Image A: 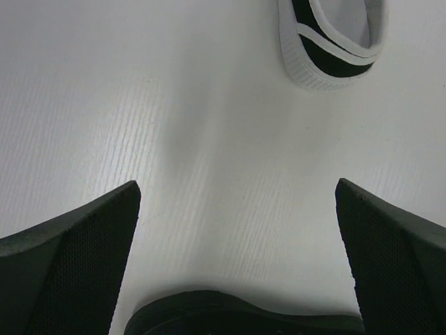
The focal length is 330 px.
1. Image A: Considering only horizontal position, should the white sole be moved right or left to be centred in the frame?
left
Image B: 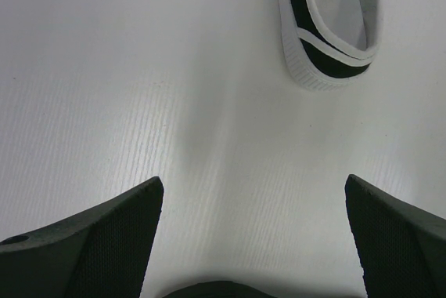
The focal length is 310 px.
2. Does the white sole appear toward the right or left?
right
